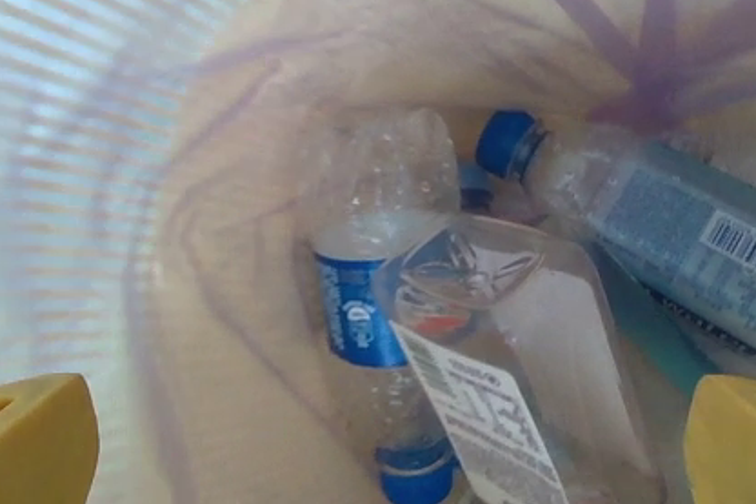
The gripper lines up with the blue-labelled bottle near [355, 301] by moving to the left.
The way the white-labelled bottle near [517, 393] must go, vertically in the frame, to land at the blue-capped bottle near [680, 237] is up.
Pushing the bin near [82, 82] to the blue-capped bottle near [680, 237] moves it, in depth from the camera, farther
In the camera's frame, moving the bin near [82, 82] to where the white-labelled bottle near [517, 393] is takes 11.4 centimetres to the right, 8.8 centimetres down and 3.0 centimetres forward.
